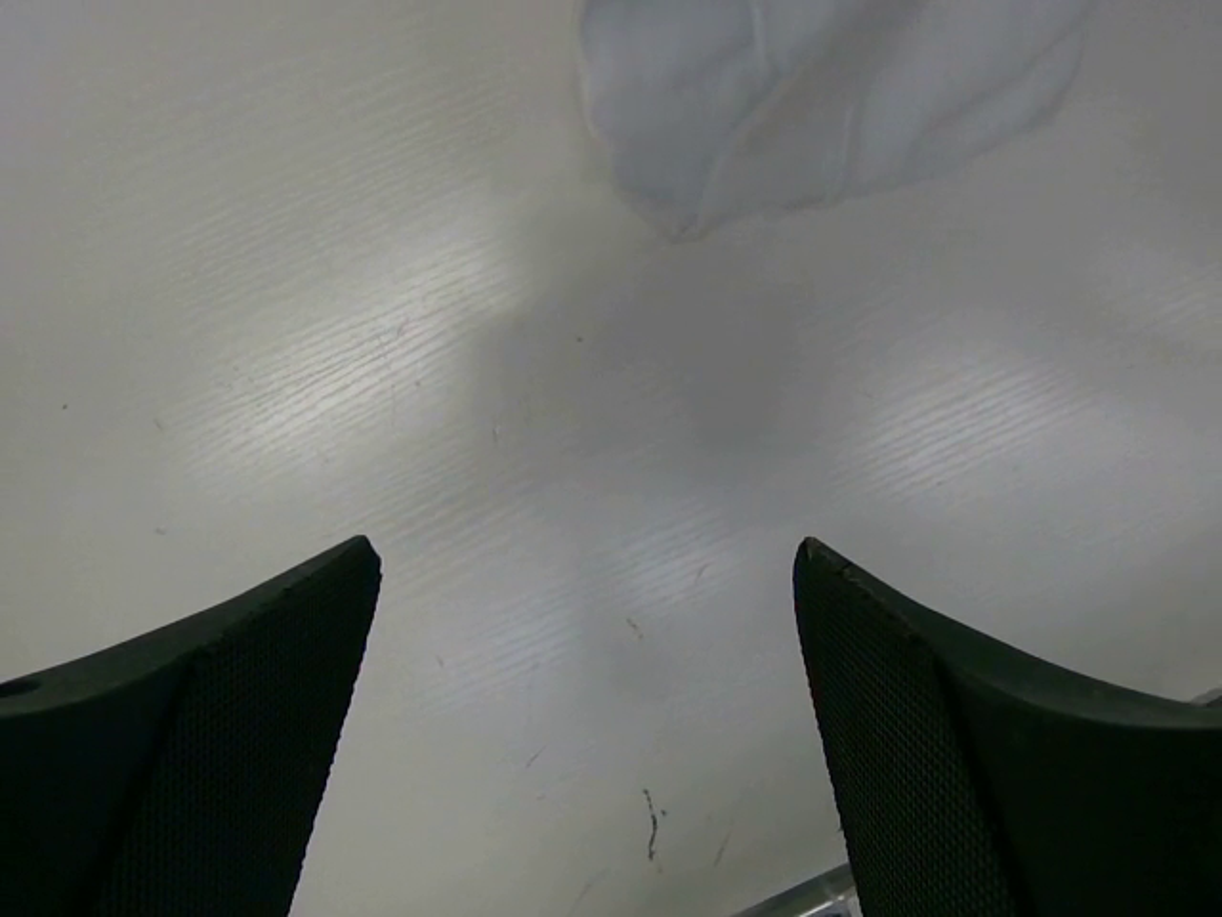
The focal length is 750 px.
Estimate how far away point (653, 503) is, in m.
0.312
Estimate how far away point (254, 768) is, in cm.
9.9
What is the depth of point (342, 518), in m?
0.303
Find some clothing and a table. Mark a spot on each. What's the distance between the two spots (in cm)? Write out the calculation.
Clothing: pixel (823, 98), depth: about 27.9 cm
Table: pixel (382, 287), depth: about 28.3 cm
Offset across the image: about 18.0 cm
Depth offset = 28.3 - 27.9 = 0.4 cm
Total distance = sqrt(offset across the image^2 + depth offset^2) = sqrt(18.0^2 + 0.4^2) = 18.0 cm
